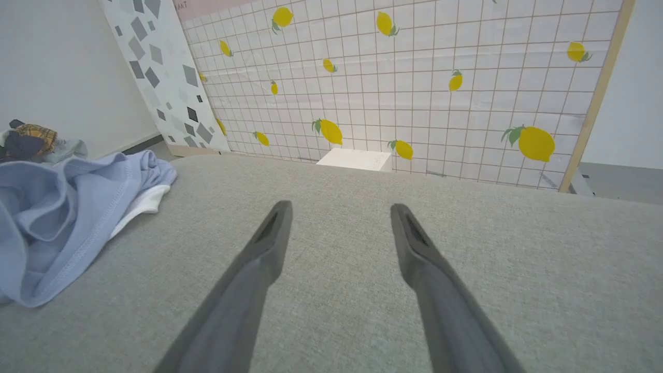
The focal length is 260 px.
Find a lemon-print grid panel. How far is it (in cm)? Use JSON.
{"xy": [415, 78], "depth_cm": 68.6}
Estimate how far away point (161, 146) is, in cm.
173.7
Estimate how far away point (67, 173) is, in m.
0.230
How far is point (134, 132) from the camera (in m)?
1.702
